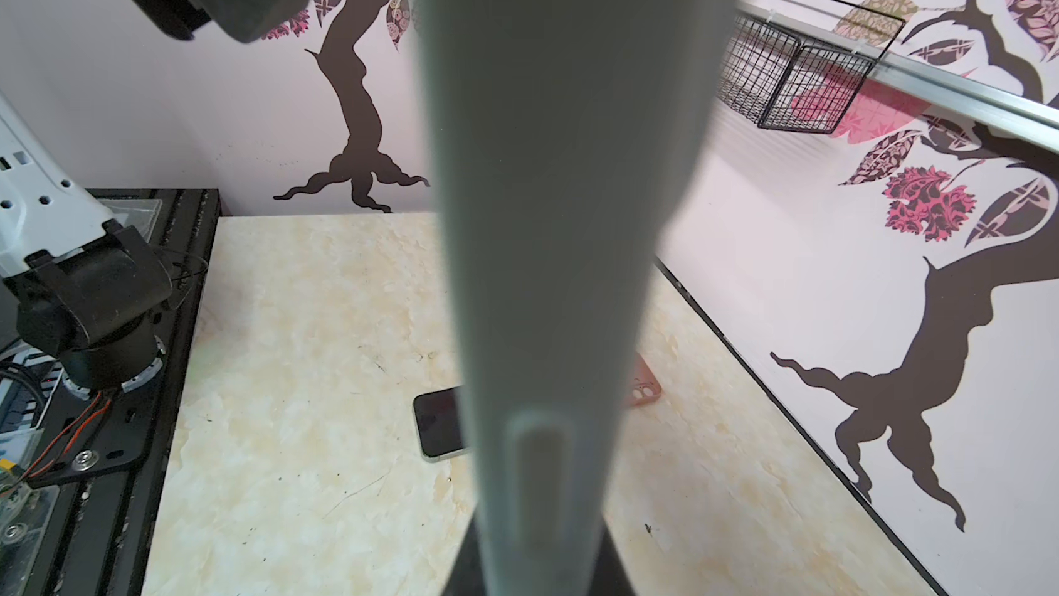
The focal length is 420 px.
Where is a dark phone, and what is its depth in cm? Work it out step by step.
Position in the image: (437, 420)
Edges: (434, 392), (445, 457)
Size in the image = √((445 - 434)² + (457 - 392)²) = 66 px
True size ≈ 6.6 cm
Distance = focal length × true size / size in the image = 420 × 6.6 / 66 = 42.0 cm
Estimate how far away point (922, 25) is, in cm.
48.6
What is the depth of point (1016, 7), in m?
0.423
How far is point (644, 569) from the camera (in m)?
0.400
